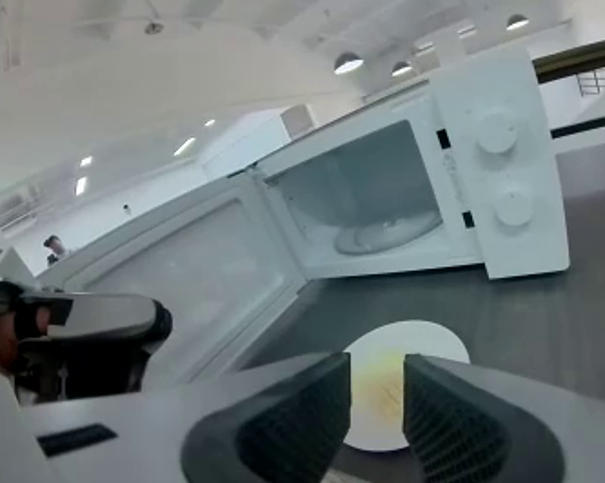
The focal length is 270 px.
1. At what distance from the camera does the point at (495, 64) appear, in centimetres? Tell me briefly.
18 cm, roughly.
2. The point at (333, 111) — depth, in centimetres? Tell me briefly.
567 cm or so.
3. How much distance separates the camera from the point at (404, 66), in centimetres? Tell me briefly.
About 520 cm from the camera.
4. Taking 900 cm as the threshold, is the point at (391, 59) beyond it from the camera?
nope
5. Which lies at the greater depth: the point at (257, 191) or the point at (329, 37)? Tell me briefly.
It would be the point at (329, 37).
